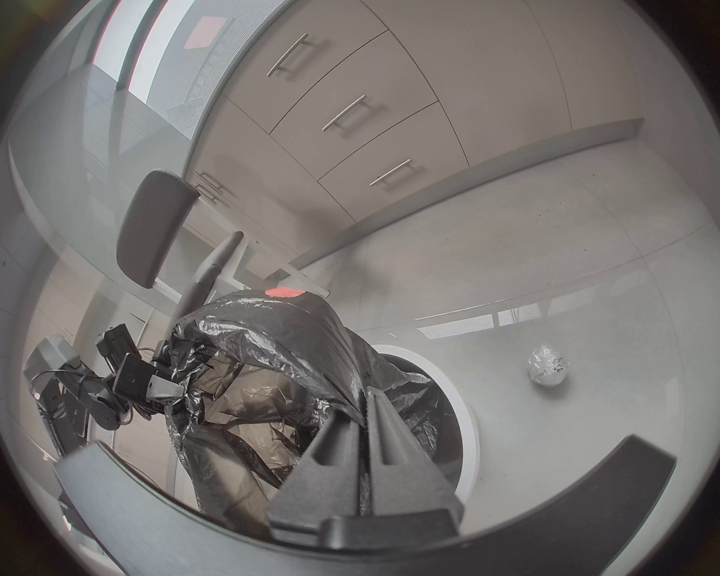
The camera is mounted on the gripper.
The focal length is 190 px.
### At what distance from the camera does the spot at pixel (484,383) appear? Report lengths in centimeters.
32.1 cm

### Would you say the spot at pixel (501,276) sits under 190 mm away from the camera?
No

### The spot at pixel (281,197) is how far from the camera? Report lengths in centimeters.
67.9 cm

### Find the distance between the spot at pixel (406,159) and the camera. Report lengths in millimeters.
514 mm

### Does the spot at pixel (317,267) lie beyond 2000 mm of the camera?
No

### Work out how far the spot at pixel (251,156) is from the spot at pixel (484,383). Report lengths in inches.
36.1 in

